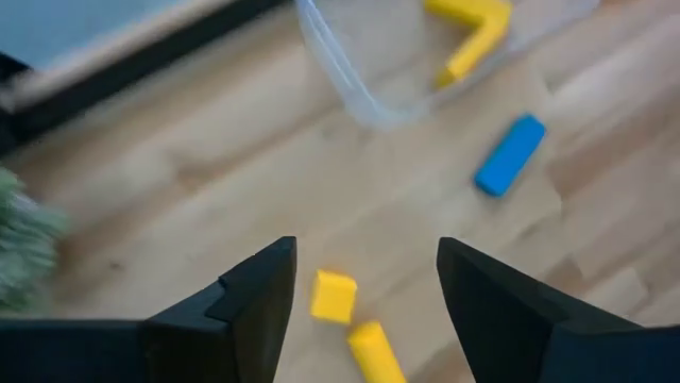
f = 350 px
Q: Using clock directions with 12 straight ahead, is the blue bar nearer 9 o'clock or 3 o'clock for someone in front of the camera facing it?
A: 9 o'clock
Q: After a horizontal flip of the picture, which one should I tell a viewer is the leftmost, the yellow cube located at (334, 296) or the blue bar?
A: the blue bar
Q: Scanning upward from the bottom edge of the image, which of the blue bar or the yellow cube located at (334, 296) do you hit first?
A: the yellow cube
